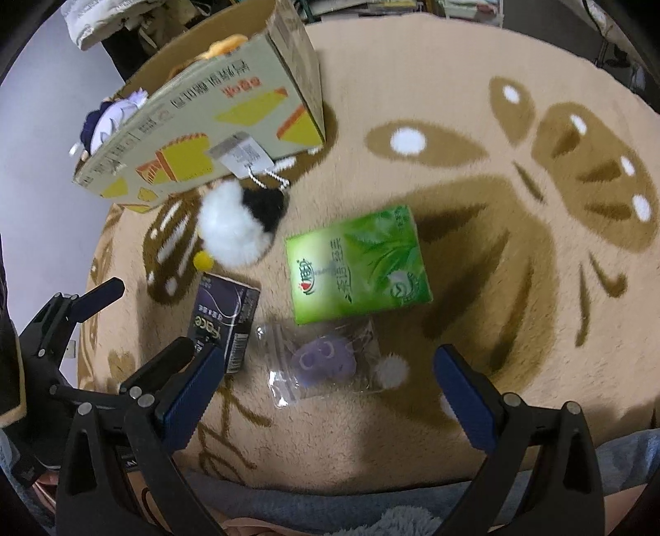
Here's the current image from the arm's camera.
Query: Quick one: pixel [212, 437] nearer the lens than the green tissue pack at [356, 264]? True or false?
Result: False
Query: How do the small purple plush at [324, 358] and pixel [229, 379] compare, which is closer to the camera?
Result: The small purple plush at [324, 358] is closer to the camera.
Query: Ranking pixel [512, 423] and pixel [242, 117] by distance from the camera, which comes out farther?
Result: Pixel [242, 117] sits farther back.
